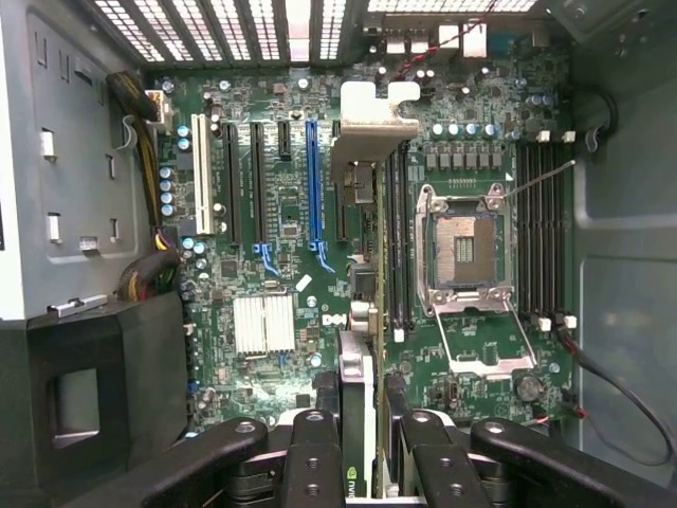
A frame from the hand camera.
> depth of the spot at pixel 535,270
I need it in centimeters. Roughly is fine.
Looks like 33 centimeters.
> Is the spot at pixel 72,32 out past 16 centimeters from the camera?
Yes
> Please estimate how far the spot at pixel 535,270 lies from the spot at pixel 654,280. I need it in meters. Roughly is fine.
Close to 0.08 meters.
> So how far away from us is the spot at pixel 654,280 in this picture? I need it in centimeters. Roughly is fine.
Estimated at 26 centimeters.
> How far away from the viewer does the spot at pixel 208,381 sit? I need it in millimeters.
Somewhere near 318 millimeters.
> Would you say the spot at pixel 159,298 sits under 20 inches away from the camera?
Yes
